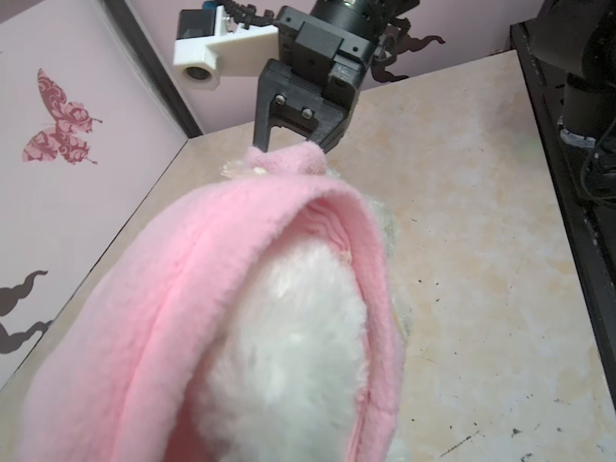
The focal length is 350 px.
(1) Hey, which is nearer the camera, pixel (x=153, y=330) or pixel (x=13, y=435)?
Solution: Pixel (x=153, y=330)
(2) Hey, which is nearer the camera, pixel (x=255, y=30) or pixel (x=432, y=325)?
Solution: Pixel (x=255, y=30)
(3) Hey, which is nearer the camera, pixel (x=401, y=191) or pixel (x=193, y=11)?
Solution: Pixel (x=193, y=11)
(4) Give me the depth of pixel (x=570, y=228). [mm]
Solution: 354 mm
